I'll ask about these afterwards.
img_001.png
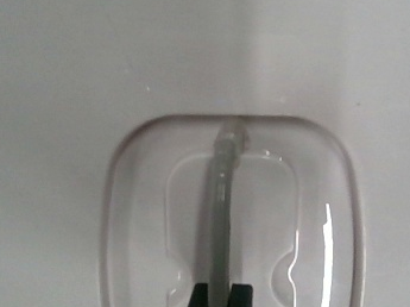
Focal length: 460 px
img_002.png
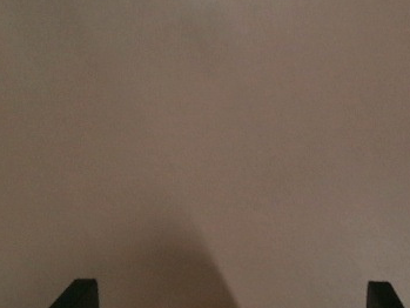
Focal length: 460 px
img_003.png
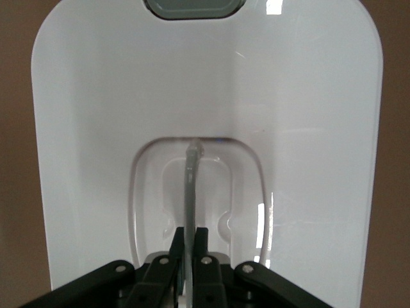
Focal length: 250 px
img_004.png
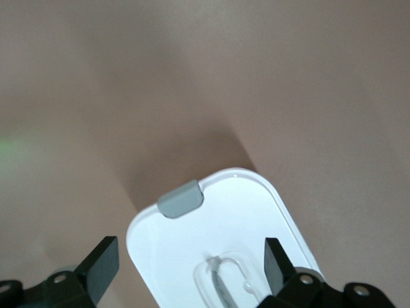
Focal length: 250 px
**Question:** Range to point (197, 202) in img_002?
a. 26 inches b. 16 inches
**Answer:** b

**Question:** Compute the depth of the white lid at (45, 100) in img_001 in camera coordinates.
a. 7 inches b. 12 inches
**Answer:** a

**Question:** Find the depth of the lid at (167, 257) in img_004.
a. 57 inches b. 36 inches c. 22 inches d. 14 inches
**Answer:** d

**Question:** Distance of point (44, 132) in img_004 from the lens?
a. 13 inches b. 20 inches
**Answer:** b

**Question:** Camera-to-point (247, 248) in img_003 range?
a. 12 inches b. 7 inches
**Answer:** b

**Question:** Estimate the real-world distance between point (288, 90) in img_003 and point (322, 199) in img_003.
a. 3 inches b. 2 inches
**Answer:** a

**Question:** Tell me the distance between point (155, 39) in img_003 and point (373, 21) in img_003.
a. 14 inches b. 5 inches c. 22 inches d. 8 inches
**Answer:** b

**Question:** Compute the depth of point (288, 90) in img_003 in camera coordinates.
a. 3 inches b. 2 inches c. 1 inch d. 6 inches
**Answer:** d

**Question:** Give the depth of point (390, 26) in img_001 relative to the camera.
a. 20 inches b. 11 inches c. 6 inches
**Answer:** c

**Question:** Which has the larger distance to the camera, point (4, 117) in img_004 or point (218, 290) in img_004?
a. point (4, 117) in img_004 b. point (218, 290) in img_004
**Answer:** a

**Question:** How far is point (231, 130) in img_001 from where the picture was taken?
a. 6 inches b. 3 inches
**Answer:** a

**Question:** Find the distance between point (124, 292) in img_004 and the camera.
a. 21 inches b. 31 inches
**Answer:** a

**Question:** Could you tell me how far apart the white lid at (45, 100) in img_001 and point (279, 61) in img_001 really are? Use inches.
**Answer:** 3 inches

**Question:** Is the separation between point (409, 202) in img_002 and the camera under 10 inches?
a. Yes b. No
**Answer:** b

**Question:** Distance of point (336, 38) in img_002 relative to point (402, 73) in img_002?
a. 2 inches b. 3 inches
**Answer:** b

